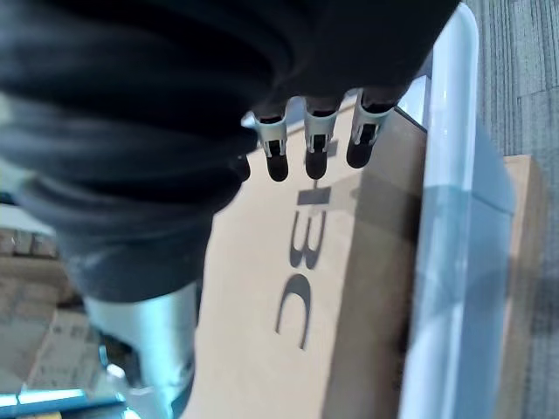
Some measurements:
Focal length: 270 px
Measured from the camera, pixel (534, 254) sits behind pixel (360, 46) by 392 millimeters.
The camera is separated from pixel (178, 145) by 71 millimeters.
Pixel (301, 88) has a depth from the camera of 126 millimeters.
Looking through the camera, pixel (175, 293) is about 147 millimeters away.
